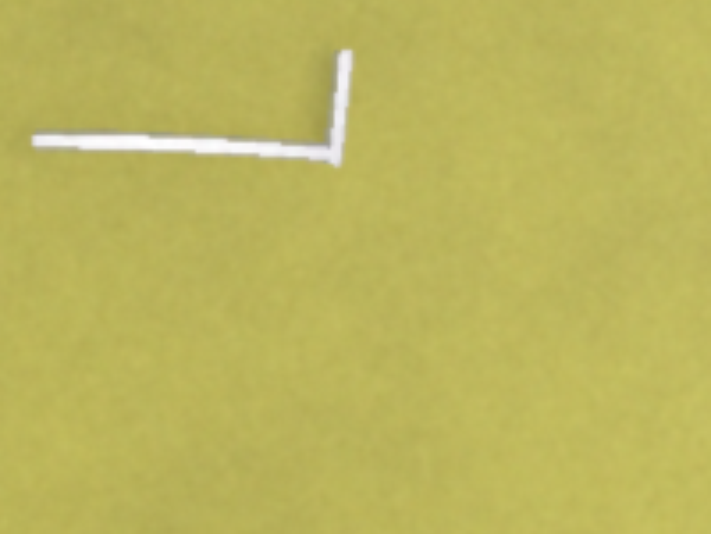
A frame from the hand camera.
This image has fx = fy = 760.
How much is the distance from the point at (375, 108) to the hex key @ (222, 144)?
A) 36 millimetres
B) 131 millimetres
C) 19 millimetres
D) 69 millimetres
A
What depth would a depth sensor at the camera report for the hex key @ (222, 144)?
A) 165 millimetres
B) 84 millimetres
A
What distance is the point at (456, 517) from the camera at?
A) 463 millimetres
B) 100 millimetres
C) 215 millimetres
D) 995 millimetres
C
